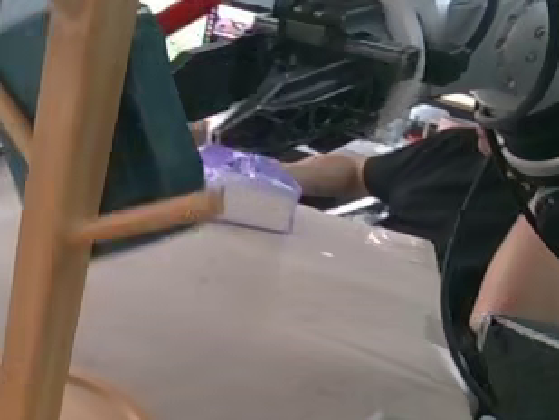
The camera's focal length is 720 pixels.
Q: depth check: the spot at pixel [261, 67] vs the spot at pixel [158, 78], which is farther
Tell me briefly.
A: The spot at pixel [261, 67] is the farther one.
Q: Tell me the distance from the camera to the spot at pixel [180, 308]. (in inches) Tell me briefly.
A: Somewhere near 18.2 inches.
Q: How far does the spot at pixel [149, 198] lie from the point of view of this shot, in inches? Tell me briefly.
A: Depth: 10.1 inches.
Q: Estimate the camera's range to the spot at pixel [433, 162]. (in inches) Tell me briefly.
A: 48.3 inches or so.
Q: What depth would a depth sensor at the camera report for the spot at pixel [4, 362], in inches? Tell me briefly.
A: The spot at pixel [4, 362] sits about 10.0 inches away.
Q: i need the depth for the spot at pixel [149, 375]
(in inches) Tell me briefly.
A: It's about 14.6 inches away.
